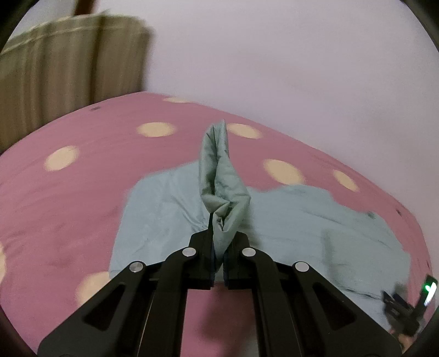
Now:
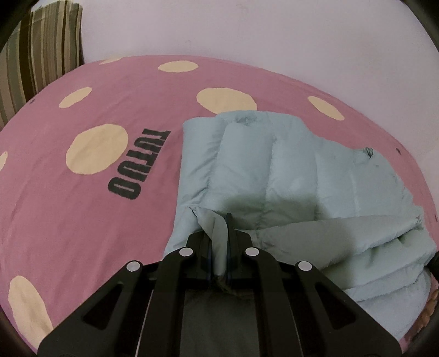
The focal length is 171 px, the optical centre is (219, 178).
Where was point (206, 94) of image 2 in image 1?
[271, 165]
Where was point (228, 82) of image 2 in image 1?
[283, 155]
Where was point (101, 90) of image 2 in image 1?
[185, 134]
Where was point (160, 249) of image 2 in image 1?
hidden
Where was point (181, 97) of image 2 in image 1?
[256, 164]
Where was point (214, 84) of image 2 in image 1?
[275, 156]
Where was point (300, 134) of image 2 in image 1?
[329, 203]
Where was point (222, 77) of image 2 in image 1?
[278, 150]
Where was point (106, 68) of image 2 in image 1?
[178, 109]
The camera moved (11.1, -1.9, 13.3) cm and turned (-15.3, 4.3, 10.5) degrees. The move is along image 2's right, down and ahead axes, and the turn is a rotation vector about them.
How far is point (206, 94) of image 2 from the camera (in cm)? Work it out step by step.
Same point in image 1: (271, 165)
Lens distortion: too large to triangulate
Depth ≈ 28.5 cm
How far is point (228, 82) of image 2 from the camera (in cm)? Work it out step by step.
Same point in image 1: (283, 155)
Lens distortion: too large to triangulate
Depth ≈ 33.1 cm
